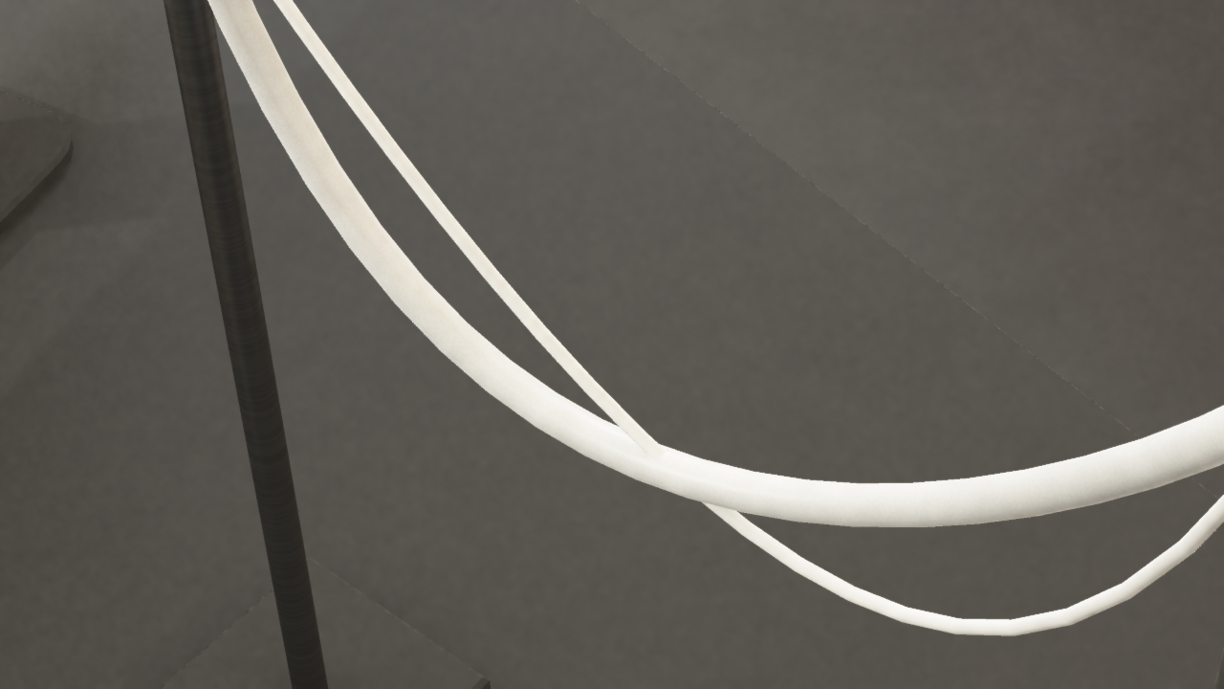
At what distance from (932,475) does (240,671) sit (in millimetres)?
286

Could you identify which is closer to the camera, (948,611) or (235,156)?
(235,156)

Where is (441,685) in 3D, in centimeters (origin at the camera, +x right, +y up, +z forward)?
(-6.3, -12.6, 101.0)

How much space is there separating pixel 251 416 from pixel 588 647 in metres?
0.208

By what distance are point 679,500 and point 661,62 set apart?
1.201 m

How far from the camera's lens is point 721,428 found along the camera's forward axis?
1.112 meters

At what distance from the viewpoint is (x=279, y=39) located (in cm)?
128.2

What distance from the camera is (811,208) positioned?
47.14 inches

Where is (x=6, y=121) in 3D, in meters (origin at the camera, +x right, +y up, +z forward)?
(-0.274, 0.101, 1.234)

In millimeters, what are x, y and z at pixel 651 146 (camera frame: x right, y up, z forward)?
(18, 89, 1226)

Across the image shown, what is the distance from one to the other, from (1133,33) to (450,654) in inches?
54.54

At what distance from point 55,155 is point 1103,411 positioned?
0.473 metres

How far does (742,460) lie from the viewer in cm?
110.0

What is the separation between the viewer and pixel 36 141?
1224mm

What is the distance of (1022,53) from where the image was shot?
2.248 meters

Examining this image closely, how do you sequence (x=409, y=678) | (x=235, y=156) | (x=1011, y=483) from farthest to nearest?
1. (x=409, y=678)
2. (x=235, y=156)
3. (x=1011, y=483)

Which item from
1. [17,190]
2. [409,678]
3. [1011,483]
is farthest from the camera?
[17,190]

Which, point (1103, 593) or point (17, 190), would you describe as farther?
point (17, 190)

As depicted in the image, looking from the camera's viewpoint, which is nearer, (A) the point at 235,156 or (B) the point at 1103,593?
(B) the point at 1103,593

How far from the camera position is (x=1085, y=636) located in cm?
103.6

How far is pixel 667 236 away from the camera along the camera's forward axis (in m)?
1.187

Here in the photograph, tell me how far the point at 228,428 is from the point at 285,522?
19.9cm

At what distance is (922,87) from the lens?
2222 millimetres
